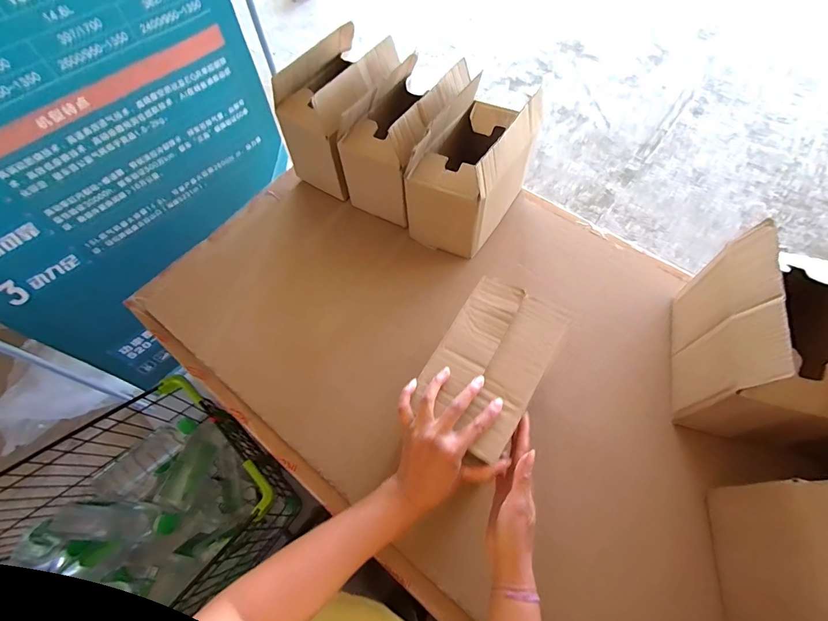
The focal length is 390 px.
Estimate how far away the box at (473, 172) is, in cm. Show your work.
Endpoints: (539, 88), (426, 246)
Physical span ≈ 34.9 cm
Span in the image = √((539 − 426)² + (246 − 88)²) = 194 px
Distance from the camera = focal length × physical span ÷ span in the image = 390 × 34.9 ÷ 194 = 70.2 cm
